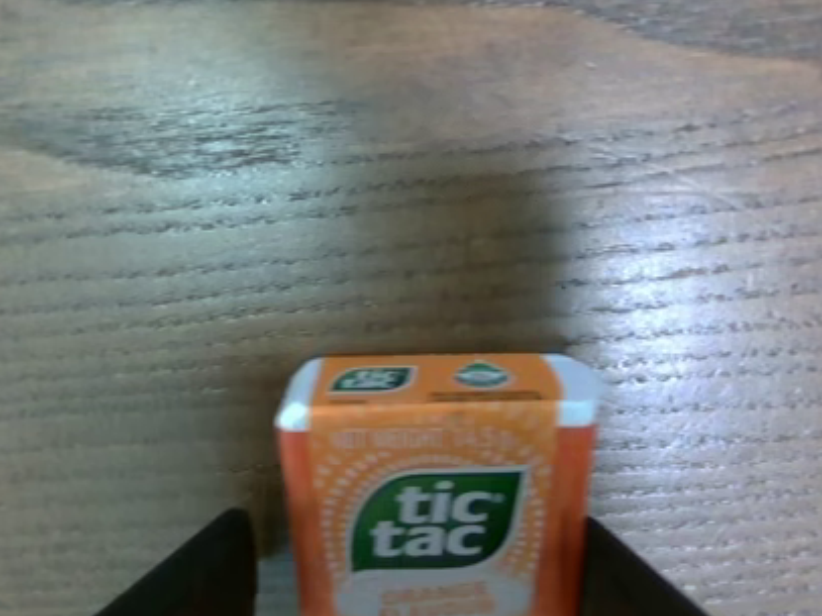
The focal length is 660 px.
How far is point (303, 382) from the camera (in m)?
0.08
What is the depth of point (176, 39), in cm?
7.7
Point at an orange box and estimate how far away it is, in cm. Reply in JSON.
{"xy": [439, 443], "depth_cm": 7.6}
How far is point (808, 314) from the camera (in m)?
0.09
